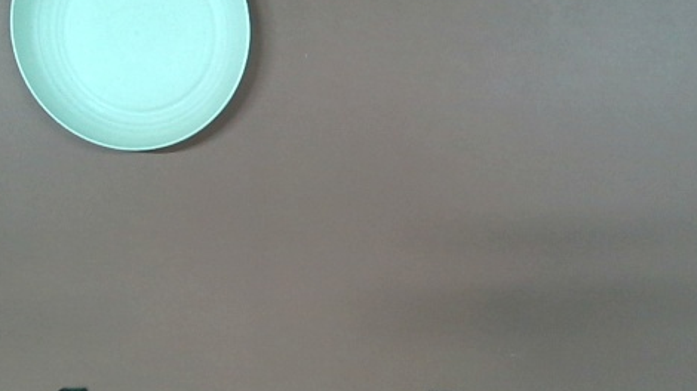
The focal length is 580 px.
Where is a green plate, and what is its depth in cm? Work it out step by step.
Pixel: (129, 24)
Endpoints: (9, 27), (251, 27)
Size in pixels = 251 - 9 = 242 px
Real size ≈ 22.8 cm
Depth = focal length × real size / size in pixels = 580 × 22.8 / 242 = 54.6 cm
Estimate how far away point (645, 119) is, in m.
0.563
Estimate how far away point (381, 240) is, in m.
0.588
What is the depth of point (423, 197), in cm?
58.0
